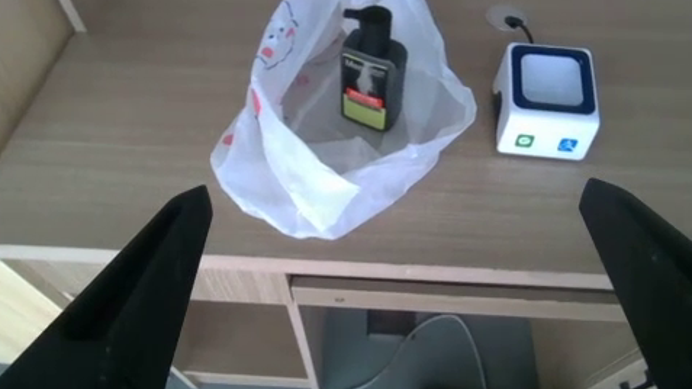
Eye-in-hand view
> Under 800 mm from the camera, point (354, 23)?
Yes.
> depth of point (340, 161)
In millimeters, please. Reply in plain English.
It's 513 mm away.
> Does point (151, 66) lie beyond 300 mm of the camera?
Yes.
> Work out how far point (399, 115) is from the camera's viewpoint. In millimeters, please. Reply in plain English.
Looks like 555 mm.
